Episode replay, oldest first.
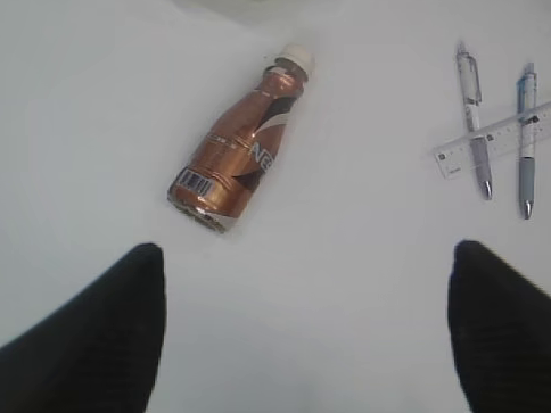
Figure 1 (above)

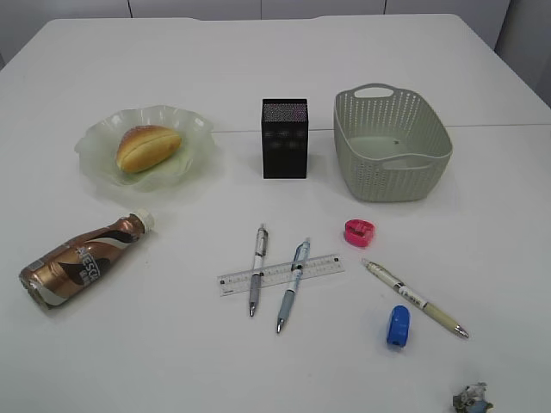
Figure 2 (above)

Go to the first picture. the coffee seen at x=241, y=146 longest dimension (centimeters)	16.2
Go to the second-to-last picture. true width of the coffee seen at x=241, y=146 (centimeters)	5.3
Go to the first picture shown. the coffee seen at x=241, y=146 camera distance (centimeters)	42.2
